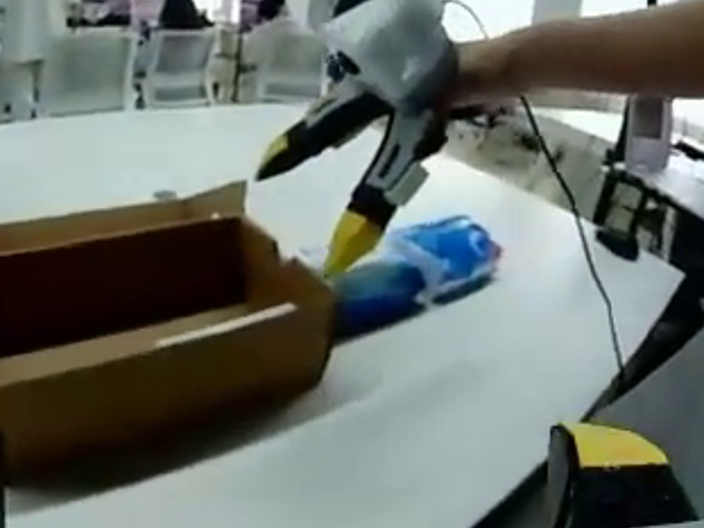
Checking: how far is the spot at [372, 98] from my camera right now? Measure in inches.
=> 13.5
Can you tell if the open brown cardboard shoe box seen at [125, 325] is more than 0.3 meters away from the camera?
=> Yep.
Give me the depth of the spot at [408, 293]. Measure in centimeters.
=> 50.3
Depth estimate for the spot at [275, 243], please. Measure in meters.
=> 0.418
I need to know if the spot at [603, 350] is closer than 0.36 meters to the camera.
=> Nope.
